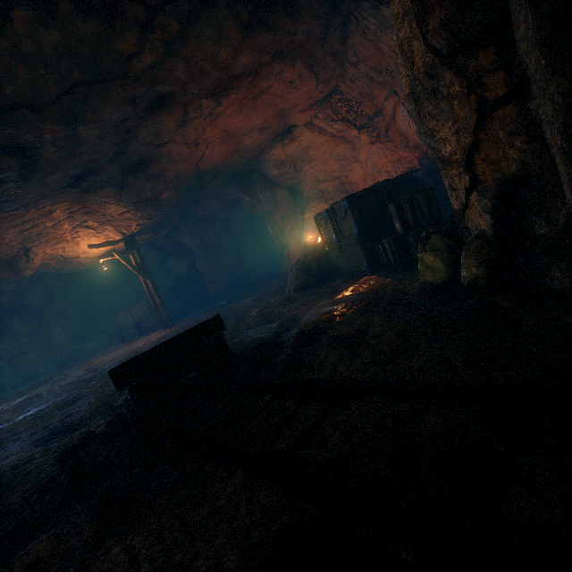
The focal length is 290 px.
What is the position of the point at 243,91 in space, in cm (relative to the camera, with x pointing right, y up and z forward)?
(-97, 443, 652)

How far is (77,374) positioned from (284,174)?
35.1 ft

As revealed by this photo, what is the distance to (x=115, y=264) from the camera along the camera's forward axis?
61.3 ft

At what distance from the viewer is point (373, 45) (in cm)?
614

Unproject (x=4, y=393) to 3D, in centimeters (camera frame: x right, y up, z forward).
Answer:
(-1500, -573, 1521)

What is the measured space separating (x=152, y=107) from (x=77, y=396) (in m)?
6.46

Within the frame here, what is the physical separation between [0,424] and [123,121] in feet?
25.1

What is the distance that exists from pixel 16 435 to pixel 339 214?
765cm

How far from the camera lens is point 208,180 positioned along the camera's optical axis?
11.7m

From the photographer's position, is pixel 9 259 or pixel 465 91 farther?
pixel 9 259

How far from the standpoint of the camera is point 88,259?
13750 mm

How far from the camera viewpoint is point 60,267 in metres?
14.1

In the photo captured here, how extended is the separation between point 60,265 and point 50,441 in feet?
42.4

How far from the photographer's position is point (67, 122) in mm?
5051

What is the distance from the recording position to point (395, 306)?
335cm

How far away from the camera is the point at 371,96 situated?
7875 millimetres

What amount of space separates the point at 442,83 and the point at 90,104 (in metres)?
5.46

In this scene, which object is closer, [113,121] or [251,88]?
[113,121]

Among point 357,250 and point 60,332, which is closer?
point 357,250

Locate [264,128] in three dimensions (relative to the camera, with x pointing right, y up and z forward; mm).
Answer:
(-687, 5162, 9359)

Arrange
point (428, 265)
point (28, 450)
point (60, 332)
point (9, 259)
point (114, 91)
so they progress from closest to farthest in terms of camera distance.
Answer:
point (428, 265) → point (28, 450) → point (114, 91) → point (9, 259) → point (60, 332)

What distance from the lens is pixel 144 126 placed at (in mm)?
6441

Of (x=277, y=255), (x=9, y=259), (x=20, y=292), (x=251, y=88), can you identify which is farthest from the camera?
(x=277, y=255)
